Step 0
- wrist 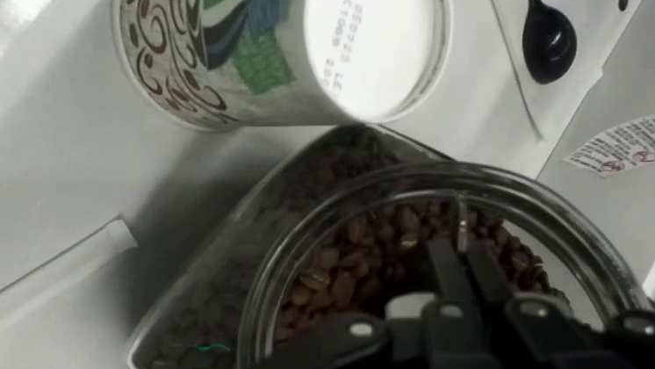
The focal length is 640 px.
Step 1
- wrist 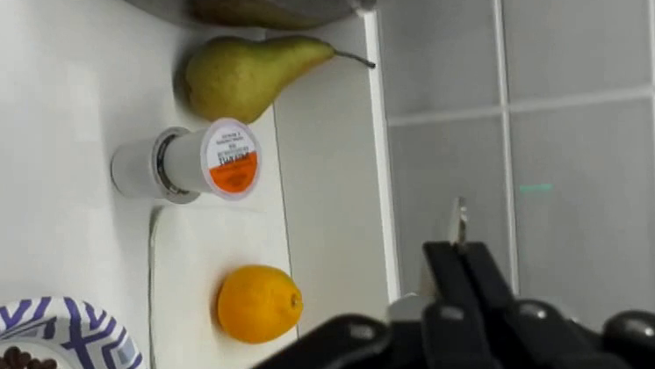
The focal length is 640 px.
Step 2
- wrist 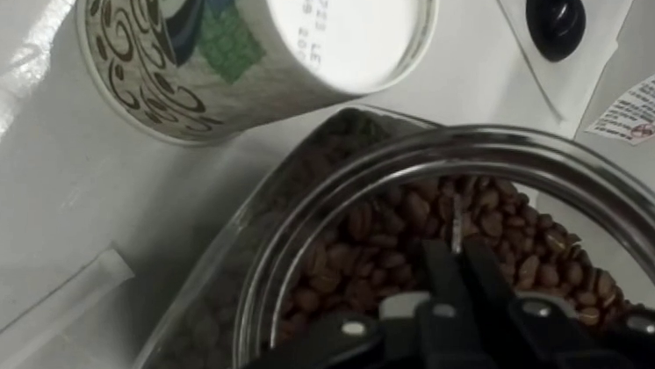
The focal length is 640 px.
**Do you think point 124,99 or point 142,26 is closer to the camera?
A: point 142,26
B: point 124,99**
A

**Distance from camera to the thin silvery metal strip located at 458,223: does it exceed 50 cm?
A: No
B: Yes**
A

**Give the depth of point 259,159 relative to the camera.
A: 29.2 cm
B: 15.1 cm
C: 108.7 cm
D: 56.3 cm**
A

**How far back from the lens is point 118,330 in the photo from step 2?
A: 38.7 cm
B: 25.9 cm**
B

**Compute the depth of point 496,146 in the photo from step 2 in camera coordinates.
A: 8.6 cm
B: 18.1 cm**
B

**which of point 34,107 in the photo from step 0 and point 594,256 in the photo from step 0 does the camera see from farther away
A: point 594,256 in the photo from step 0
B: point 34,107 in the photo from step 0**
B

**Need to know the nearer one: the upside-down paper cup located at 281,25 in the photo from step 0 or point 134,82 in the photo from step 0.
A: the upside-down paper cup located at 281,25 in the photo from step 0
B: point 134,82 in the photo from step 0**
A

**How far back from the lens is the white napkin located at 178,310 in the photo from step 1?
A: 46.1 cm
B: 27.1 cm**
A

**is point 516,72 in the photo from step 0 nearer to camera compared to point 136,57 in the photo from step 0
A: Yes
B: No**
B

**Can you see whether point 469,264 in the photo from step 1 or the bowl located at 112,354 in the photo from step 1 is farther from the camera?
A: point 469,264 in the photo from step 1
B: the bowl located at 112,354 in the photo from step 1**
B

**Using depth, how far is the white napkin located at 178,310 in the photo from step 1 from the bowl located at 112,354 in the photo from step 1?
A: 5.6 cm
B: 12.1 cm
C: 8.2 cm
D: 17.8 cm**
C

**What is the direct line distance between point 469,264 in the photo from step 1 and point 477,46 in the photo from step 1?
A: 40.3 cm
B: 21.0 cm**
A

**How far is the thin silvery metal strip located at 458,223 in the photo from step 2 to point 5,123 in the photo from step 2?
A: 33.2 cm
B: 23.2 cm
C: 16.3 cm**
C

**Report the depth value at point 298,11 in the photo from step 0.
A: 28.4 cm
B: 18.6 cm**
B

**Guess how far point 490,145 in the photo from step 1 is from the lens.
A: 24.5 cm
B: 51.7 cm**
B

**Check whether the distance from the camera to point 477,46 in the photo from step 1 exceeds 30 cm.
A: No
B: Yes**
B

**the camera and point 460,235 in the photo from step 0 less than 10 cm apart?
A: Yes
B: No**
B

